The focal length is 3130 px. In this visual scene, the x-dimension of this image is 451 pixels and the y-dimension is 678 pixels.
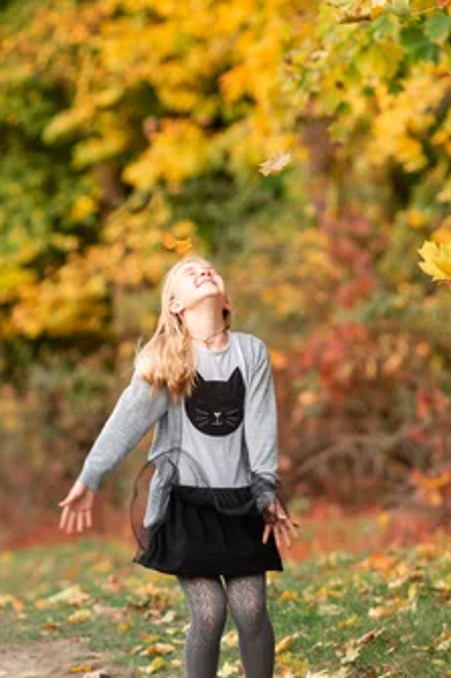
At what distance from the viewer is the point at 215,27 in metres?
30.6

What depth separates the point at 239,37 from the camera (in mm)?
30451

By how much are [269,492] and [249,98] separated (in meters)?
26.2

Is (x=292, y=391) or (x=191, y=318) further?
(x=292, y=391)

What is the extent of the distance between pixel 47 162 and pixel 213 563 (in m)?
28.2

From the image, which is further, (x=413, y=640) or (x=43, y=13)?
(x=43, y=13)

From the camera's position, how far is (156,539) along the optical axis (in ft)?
34.0

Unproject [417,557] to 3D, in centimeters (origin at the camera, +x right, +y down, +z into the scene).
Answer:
(114, 129, 1851)

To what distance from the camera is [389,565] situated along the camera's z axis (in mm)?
17668

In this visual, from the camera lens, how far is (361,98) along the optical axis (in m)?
15.7

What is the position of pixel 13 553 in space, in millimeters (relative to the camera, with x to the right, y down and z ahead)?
(-2024, 2043, 29774)

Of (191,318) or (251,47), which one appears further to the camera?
(251,47)

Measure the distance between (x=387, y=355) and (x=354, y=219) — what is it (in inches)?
93.0

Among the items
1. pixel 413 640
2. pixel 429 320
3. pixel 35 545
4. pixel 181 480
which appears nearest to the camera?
pixel 181 480

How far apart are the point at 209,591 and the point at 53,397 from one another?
901 inches

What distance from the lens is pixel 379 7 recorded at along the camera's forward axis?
10.5 metres

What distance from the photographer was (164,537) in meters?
10.3

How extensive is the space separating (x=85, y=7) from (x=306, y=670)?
882 inches

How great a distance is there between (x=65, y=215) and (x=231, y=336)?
26.9m

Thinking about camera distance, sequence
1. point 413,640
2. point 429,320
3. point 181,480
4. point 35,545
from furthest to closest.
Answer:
point 35,545 > point 429,320 > point 413,640 > point 181,480

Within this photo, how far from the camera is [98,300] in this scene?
3747cm

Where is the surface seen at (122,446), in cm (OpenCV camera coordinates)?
(-34, 36, 1042)

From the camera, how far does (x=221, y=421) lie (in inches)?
410
